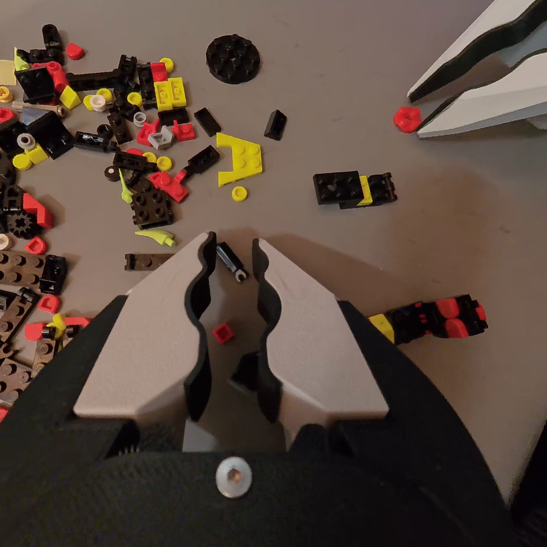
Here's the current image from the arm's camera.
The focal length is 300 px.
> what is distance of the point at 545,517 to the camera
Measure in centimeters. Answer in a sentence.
The z-distance from the camera to the point at 545,517 is 14.4 cm.
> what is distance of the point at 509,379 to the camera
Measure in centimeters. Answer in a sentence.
The z-distance from the camera to the point at 509,379 is 17.3 cm.
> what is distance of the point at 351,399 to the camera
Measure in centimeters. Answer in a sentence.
The z-distance from the camera to the point at 351,399 is 6.9 cm.
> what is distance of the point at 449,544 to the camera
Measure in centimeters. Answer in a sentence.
The z-distance from the camera to the point at 449,544 is 4.7 cm.
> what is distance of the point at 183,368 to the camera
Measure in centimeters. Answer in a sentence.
The z-distance from the camera to the point at 183,368 is 7.1 cm.
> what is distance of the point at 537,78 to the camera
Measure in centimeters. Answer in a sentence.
The z-distance from the camera to the point at 537,78 is 14.5 cm.
